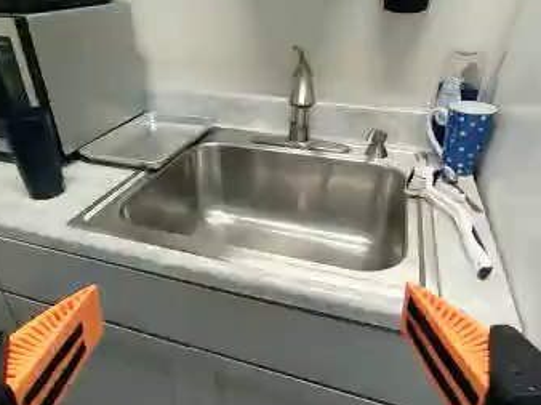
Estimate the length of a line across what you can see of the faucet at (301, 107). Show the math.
Real span ≈ 20.2 cm
Opposite edges: (300, 141), (304, 55)
Span in pixels = √((304 − 300)² + (141 − 55)²) = 86 px
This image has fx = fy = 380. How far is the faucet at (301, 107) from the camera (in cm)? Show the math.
Distance from the camera = focal length × real span ÷ span in pixels = 380 × 20.2 ÷ 86 = 89.3 cm
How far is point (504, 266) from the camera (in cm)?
56.0
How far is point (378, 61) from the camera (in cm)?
89.4
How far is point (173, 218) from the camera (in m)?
0.944
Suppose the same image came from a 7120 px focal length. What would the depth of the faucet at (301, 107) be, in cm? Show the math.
Distance from the camera = focal length × real span ÷ span in pixels = 7120 × 20.2 ÷ 86 = 1672.4 cm
